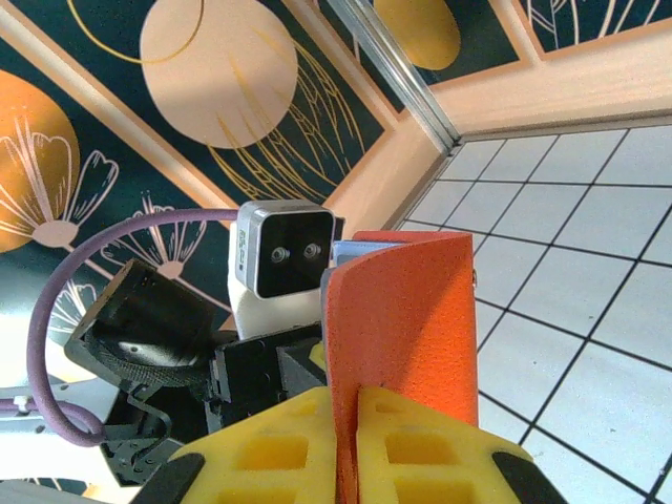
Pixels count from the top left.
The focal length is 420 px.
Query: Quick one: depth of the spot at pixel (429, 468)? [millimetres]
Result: Looks like 59 mm.
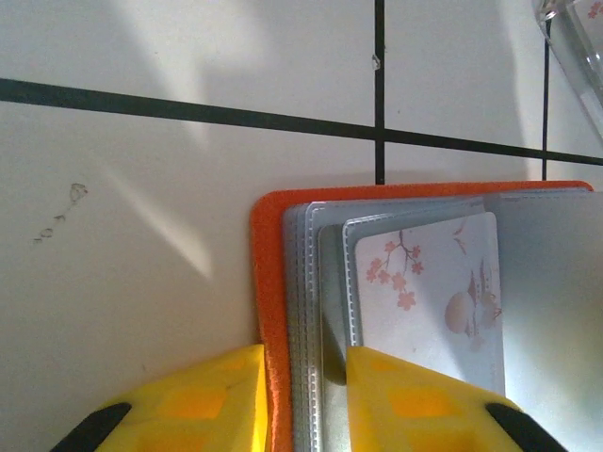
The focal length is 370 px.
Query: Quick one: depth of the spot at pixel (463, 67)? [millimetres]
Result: Looks like 132 mm.
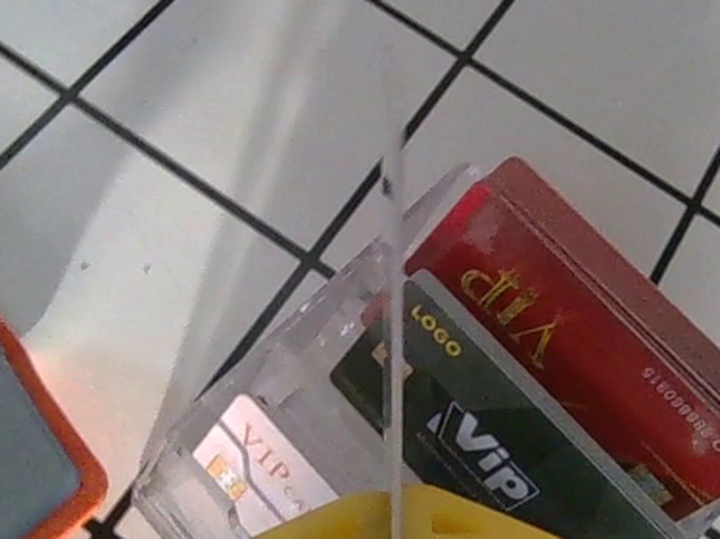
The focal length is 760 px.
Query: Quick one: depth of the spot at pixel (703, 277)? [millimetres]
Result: Looks like 263 mm.
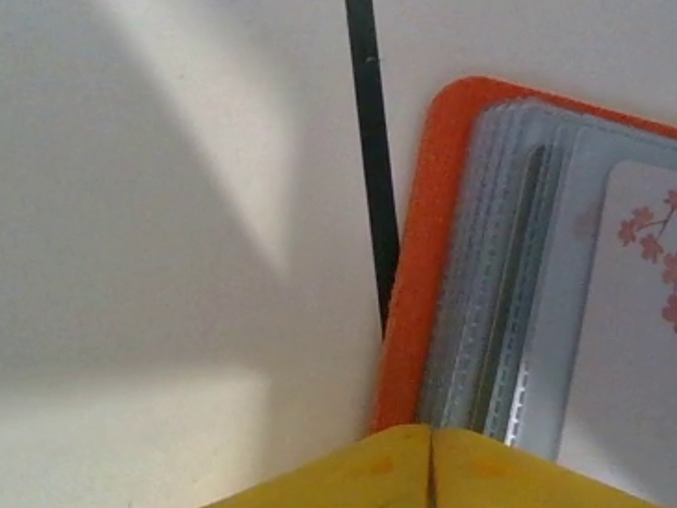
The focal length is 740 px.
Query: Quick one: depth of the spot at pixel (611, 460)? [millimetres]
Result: Looks like 99 mm.
